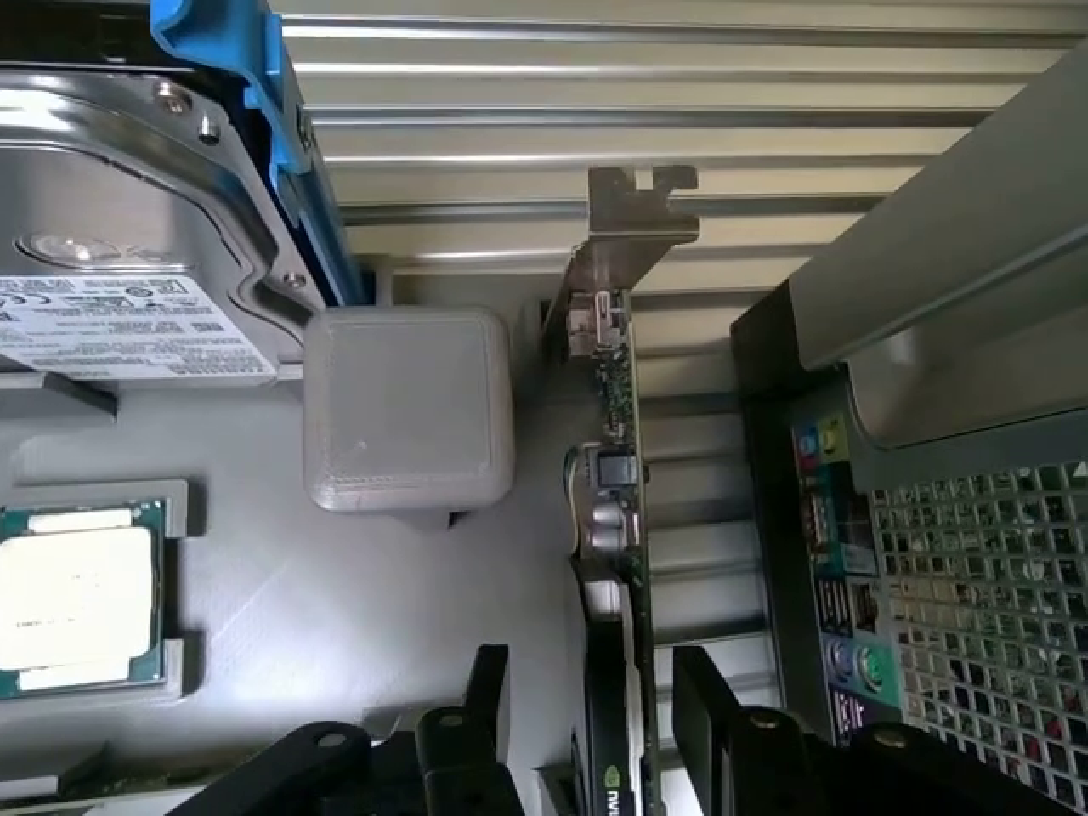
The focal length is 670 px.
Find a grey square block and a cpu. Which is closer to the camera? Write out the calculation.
Grey square block: pixel (408, 410), depth ≈ 8.9 cm
Cpu: pixel (77, 595), depth ≈ 19.2 cm
Comparison: 8.9 < 19.2
Closer to the camera: grey square block
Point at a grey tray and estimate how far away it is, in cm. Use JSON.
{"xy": [340, 679], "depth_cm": 21.1}
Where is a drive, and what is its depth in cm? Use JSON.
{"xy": [119, 254], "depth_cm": 12.0}
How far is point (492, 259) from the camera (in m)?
0.251
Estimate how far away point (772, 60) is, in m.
0.287
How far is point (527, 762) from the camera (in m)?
0.213
